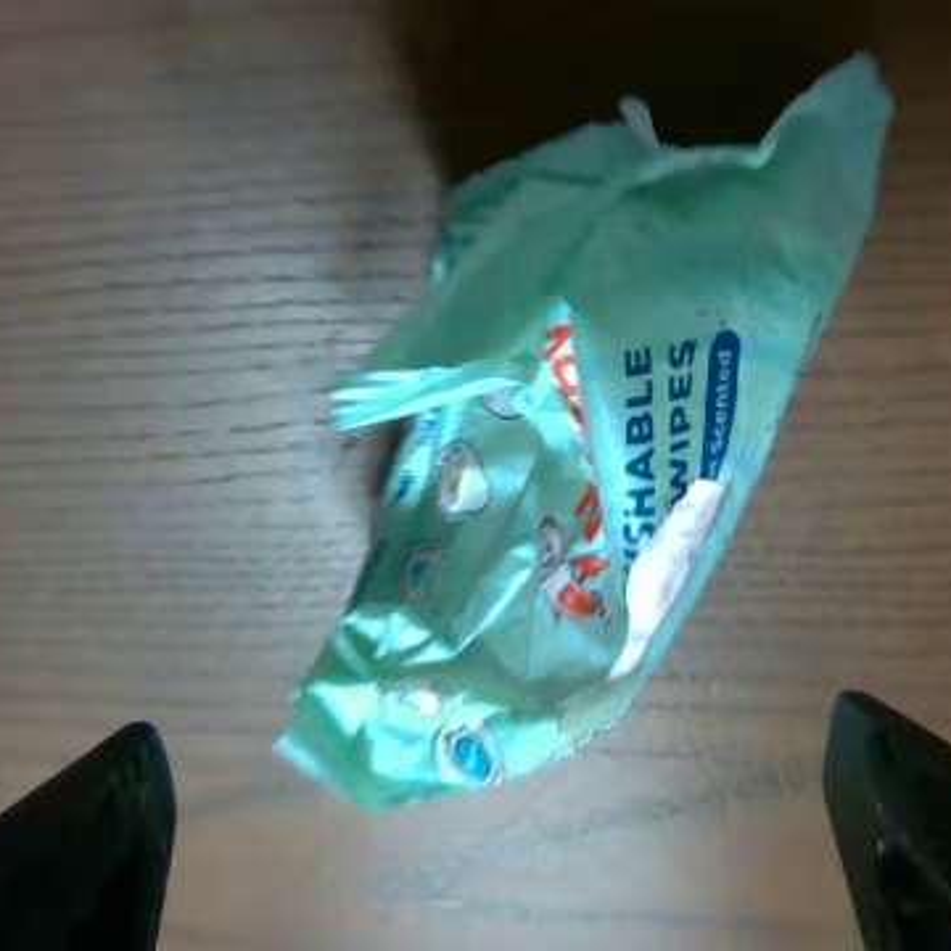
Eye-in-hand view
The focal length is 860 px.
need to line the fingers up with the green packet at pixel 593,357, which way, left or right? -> right
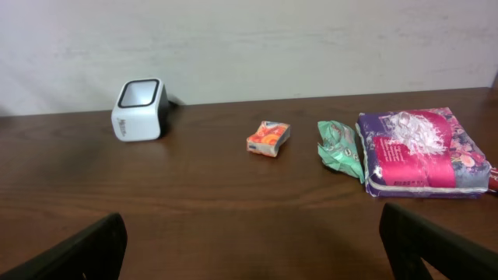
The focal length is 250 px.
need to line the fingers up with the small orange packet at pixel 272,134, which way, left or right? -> right
